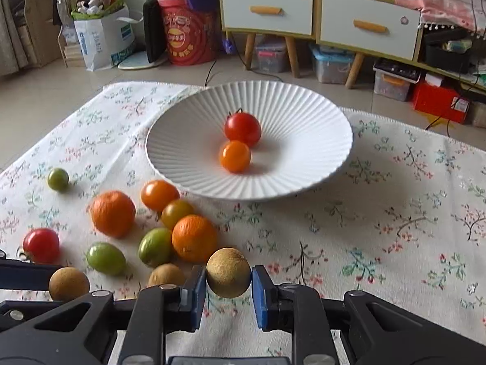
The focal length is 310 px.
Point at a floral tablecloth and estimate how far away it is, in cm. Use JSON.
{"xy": [416, 235], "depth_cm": 24.7}
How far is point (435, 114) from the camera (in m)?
0.971
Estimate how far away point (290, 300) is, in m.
0.100
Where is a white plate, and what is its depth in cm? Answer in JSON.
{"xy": [313, 169], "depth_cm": 26.9}
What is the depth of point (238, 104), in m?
0.372
